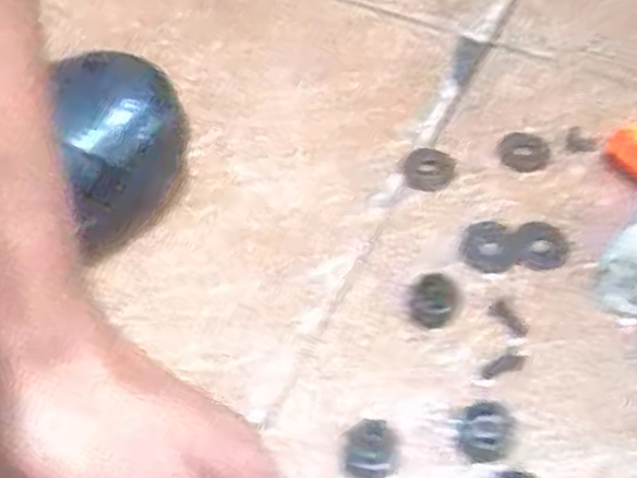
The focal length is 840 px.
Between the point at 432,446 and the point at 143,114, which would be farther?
the point at 143,114

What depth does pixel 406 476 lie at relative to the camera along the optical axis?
357 mm

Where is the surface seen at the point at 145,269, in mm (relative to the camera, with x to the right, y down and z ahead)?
(-87, 15, 423)

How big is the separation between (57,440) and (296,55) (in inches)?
13.07

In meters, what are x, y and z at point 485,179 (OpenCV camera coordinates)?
(0.089, -0.032, 0.453)

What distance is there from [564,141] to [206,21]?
236 mm

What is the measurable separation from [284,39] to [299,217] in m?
0.141

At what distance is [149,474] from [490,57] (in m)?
0.358

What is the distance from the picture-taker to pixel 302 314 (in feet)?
1.339

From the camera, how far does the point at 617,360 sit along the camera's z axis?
38.6cm

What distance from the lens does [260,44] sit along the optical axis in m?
0.527

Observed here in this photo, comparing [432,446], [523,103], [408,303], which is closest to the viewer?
[432,446]

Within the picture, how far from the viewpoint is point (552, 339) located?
15.50 inches

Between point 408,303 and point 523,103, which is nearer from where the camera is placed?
point 408,303

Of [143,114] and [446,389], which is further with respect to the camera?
[143,114]

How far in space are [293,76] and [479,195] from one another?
0.454 ft

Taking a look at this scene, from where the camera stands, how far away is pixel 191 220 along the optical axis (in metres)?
0.444

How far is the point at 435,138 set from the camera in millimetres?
475

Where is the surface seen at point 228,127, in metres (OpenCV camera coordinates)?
(-0.051, -0.064, 0.482)

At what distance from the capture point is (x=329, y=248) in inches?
16.99

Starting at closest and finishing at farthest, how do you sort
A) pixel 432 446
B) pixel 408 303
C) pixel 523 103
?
pixel 432 446 → pixel 408 303 → pixel 523 103

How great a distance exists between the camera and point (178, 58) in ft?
1.715
